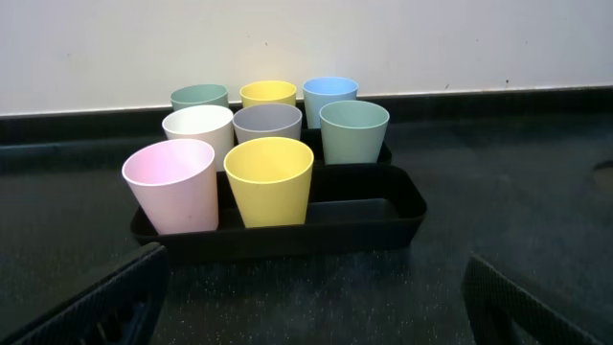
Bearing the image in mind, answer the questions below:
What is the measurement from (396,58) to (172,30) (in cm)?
33.2

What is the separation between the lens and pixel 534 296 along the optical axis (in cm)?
6.9

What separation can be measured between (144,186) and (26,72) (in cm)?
40.1

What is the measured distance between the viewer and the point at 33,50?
0.446 m

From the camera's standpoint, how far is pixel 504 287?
0.078m

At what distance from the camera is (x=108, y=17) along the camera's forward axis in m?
0.429

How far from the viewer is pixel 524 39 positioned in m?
0.469

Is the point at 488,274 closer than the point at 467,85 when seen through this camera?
Yes

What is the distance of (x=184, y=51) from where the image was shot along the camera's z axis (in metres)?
0.457

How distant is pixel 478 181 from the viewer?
37.8cm

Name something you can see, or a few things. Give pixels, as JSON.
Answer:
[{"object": "tray", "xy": [384, 213]}, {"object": "yellow cup", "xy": [273, 179]}, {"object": "pink cup", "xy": [169, 184]}]

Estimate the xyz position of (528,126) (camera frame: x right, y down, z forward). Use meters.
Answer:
(0.369, -0.076, 0.497)

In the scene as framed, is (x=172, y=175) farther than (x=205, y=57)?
No

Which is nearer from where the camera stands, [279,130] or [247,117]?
[279,130]

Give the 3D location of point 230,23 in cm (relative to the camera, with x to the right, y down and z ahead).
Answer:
(-9.9, -21.3, 44.0)

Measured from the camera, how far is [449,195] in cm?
35.8

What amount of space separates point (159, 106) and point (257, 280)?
35.9 centimetres

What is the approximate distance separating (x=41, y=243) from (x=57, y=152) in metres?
0.223
